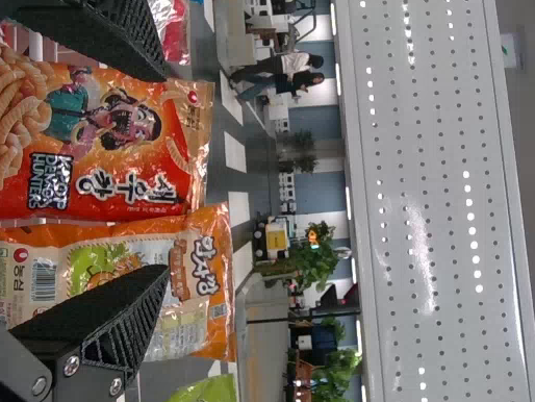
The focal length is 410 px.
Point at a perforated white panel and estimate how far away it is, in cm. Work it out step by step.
Location: (435, 175)
Edges: (347, 183), (517, 166)
Span in the image = √((517 − 347)² + (183 − 166)²) = 171 px
True span ≈ 19.6 cm
Distance = focal length × true span / span in the image = 410 × 19.6 / 171 = 47.0 cm
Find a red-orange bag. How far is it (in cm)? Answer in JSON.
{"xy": [112, 148], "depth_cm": 39.3}
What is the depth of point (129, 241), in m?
0.374
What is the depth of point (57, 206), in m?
0.371
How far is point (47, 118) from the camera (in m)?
0.366
